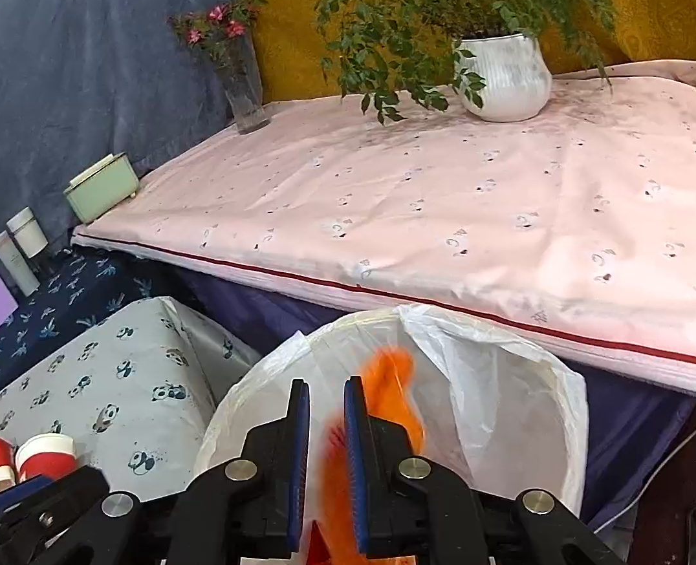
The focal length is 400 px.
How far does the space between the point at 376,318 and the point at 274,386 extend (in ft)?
0.321

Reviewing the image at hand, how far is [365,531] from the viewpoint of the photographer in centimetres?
6.4

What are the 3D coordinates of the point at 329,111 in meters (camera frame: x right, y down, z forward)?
(-0.042, -0.419, 0.921)

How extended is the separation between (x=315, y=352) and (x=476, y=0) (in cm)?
59.3

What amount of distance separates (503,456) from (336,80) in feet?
3.395

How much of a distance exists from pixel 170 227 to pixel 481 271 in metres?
0.452

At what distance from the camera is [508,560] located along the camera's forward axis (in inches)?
2.38

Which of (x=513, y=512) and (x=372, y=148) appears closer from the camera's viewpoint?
(x=513, y=512)

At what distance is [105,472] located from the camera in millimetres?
271

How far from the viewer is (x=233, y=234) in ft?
1.495

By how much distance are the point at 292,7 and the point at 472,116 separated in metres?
0.614

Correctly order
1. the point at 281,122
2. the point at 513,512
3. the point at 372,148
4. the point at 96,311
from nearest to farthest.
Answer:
the point at 513,512, the point at 372,148, the point at 96,311, the point at 281,122

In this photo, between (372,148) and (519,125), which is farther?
(372,148)

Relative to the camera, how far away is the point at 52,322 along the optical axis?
64.7 cm

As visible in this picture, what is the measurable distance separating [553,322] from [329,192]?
1.111 feet

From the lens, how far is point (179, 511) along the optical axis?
61 mm

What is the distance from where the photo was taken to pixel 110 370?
39.1 cm

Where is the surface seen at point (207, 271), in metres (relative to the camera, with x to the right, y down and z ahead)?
(-0.172, -0.015, 0.472)

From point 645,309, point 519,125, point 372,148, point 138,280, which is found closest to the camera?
point 645,309

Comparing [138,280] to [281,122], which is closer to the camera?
[138,280]

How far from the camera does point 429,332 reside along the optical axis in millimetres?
296

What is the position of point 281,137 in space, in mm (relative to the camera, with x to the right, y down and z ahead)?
(-145, -325, 848)

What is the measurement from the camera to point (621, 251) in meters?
0.259
